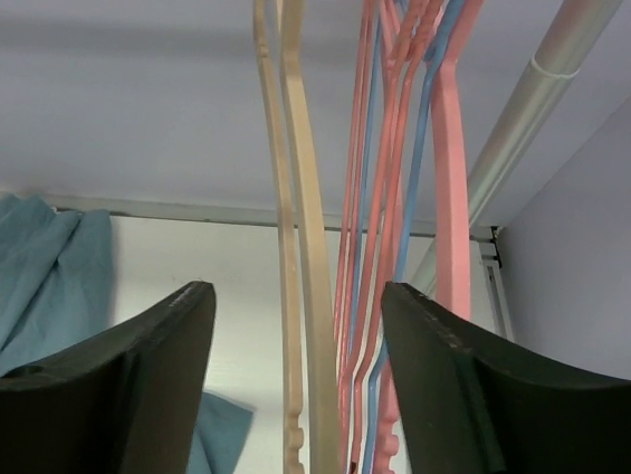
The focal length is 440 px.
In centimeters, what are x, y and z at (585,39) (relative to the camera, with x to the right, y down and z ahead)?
(11.8, -8.6, 19.4)

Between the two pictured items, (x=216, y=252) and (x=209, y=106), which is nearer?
(x=209, y=106)

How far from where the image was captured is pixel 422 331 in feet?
0.335

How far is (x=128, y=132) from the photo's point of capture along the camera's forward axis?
51.7cm

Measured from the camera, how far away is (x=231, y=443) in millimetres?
495

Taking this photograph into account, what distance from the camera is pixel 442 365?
0.289 ft

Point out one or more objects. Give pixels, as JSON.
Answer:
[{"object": "pink hangers", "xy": [451, 187]}]

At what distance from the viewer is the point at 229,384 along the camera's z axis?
1.735 ft

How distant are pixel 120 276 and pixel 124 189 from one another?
0.426ft

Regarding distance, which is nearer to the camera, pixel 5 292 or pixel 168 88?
pixel 168 88

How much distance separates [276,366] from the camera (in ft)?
1.795

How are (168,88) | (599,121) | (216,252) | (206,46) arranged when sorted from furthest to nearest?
(216,252), (599,121), (168,88), (206,46)

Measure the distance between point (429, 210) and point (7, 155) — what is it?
0.589m

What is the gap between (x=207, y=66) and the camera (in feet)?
1.415

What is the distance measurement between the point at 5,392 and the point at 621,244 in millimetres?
546

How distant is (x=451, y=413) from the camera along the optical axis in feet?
0.274

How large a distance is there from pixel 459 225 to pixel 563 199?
0.477 metres

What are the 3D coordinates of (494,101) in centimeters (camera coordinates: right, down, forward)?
(19.5, -14.8, 48.4)
